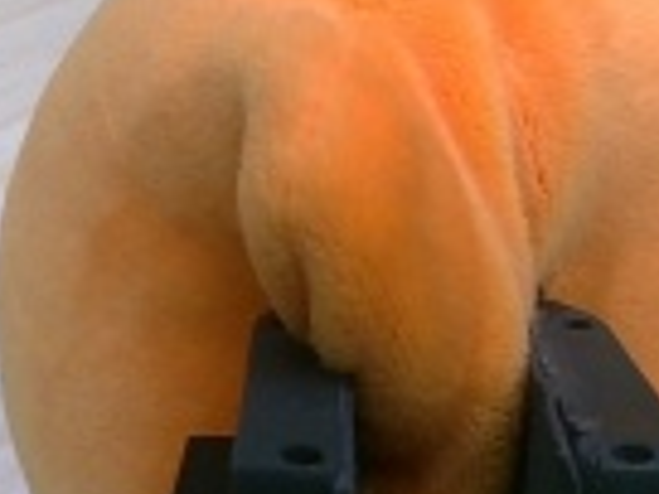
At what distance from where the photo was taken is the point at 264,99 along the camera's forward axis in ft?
0.30

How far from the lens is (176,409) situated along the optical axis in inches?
4.14

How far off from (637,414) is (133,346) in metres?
0.05

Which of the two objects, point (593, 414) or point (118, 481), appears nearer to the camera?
point (593, 414)

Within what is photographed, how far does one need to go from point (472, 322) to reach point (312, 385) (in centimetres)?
1.5

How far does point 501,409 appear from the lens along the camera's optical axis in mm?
91

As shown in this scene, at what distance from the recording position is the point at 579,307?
0.330 ft

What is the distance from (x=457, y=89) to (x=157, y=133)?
0.093ft

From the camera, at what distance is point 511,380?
0.297 ft

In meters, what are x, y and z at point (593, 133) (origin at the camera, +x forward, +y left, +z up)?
(0.098, -0.024, 0.010)

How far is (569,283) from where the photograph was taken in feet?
0.33

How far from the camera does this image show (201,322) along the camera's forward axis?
0.10 meters

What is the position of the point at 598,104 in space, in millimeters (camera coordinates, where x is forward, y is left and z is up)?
(98, -25, 13)

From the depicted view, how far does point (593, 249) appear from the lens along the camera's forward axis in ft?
0.33

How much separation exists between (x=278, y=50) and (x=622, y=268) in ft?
0.13

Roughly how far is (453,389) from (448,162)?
0.064ft

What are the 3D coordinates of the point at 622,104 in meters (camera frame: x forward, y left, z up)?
(0.099, -0.027, 0.013)

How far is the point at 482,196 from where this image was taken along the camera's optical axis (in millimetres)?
92

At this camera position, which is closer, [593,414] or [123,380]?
[593,414]
